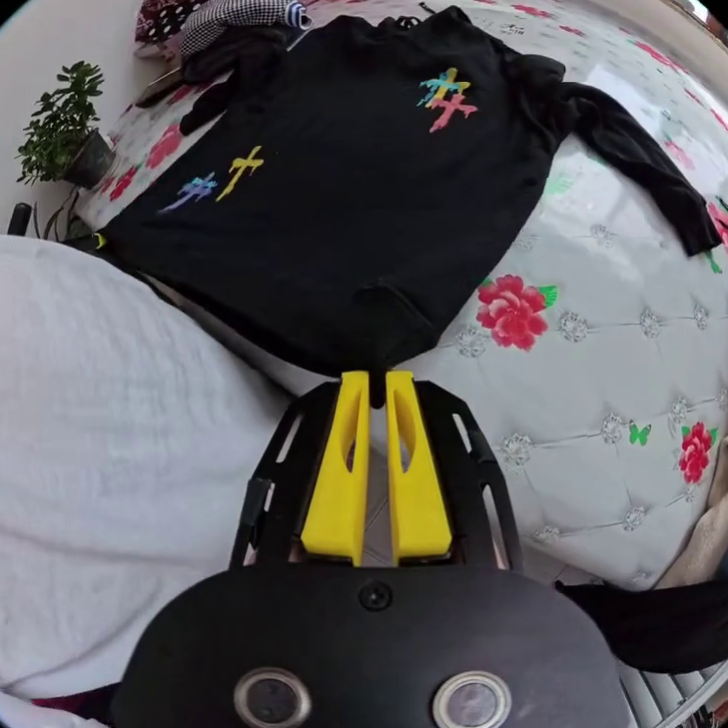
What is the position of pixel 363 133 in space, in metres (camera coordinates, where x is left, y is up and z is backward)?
(0.003, 0.406, -0.403)

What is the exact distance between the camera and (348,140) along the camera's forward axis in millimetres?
404

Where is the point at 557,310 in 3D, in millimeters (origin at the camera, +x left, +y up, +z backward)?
(-253, 74, -314)

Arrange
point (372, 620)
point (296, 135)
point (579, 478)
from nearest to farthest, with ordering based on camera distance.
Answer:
1. point (372, 620)
2. point (579, 478)
3. point (296, 135)

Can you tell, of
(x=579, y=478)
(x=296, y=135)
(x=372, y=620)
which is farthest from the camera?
(x=296, y=135)

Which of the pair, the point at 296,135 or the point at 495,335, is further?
the point at 296,135

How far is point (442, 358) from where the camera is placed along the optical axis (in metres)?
0.338

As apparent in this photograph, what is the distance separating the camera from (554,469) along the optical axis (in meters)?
0.289

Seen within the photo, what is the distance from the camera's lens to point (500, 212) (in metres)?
0.333

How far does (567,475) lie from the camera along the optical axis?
28.4 centimetres

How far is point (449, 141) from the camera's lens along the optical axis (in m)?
0.368

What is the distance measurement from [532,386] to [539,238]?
0.210 metres

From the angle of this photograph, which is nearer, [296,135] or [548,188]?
[548,188]

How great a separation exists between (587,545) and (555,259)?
1.327ft

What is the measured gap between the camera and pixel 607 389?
0.286 m

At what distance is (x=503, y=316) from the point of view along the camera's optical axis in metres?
0.329

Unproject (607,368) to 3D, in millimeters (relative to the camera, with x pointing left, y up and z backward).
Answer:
(-322, -1, -289)

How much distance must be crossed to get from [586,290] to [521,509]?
12.06 inches

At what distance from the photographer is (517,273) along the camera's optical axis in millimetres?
332

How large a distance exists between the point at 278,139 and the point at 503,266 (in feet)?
1.619

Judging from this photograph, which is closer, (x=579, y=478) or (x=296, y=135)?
(x=579, y=478)

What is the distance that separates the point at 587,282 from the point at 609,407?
6.79 inches

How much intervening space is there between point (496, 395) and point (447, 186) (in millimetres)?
298
